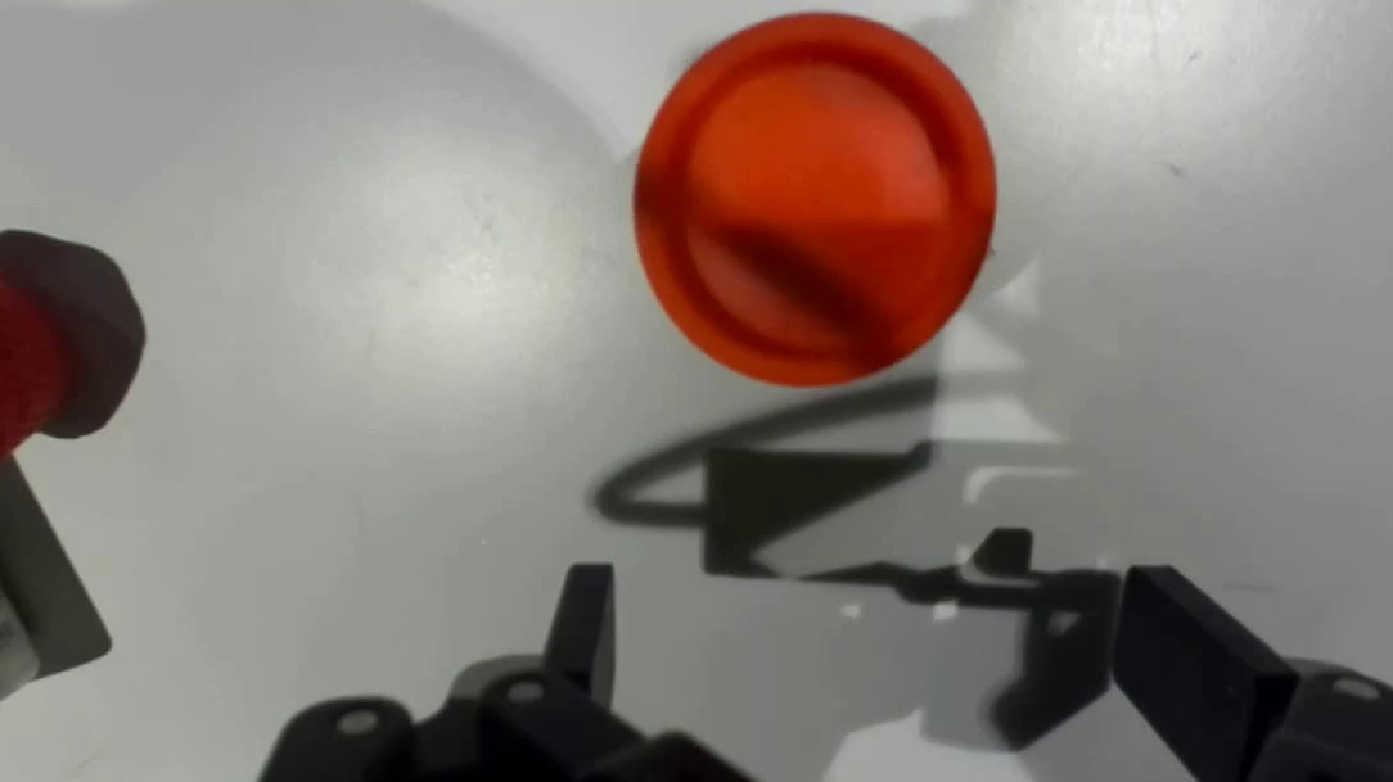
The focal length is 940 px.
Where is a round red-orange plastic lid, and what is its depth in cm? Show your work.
Position in the image: (816, 193)
Endpoints: (632, 200), (996, 200)
Apparent size = 996 − 632 = 364 px
Real size ≈ 5.1 cm
Distance = focal length × real size / apparent size = 940 × 5.1 / 364 = 13.2 cm
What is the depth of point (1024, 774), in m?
0.214
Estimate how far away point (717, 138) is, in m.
0.134
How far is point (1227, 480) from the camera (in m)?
0.190
